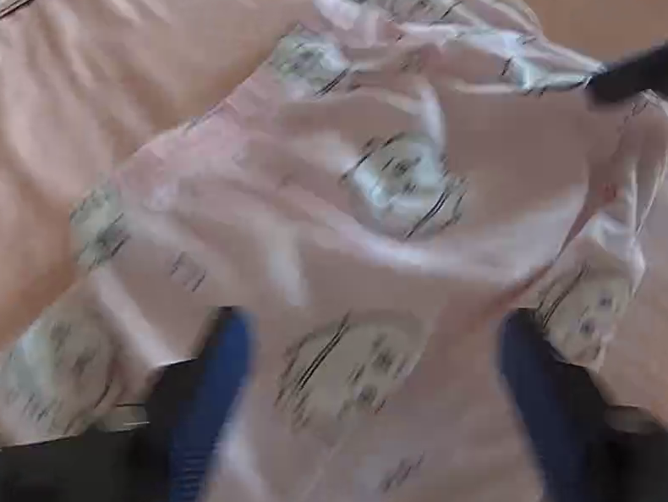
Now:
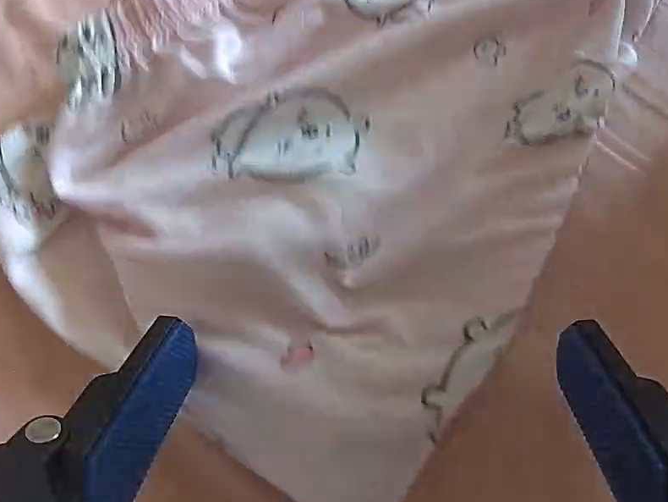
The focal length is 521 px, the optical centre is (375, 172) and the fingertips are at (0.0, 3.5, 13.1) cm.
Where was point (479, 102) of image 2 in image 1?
[491, 299]
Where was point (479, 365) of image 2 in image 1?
out of view
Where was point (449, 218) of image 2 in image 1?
[469, 433]
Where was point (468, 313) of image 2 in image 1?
out of view
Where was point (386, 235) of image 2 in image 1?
[417, 459]
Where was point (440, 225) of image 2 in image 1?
[461, 440]
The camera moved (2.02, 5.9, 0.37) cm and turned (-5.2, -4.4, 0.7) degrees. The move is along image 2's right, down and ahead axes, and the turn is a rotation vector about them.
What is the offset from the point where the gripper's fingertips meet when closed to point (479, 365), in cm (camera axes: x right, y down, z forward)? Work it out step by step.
In image 1: out of view, so can't triangulate
Estimated depth ~ 13.5 cm
Right of the camera ~ 2.9 cm
Down from the camera ~ 5.3 cm
From the fingertips = (right, down, depth) - fingertips = (2.9, 5.3, 13.5) - (0.0, 3.5, 13.1) = (2.9, 1.8, 0.4) cm
Between the fingers? no
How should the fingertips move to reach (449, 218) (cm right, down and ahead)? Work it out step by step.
In image 1: (469, 433)
Lens distortion: too large to triangulate
Estimated depth ~ 15.3 cm
Right of the camera = (x - centre x) * depth / focal length = (449 - 375) * 15.3 / 521 = 2.2 cm
Down from the camera = (y - centre y) * depth / focal length = (218 - 172) * 15.3 / 521 = 1.4 cm
From the fingertips = (right, down, depth) - fingertips = (2.2, 1.4, 15.3) - (0.0, 3.5, 13.1) = (2.2, -2.1, 2.2) cm
Between the fingers? no
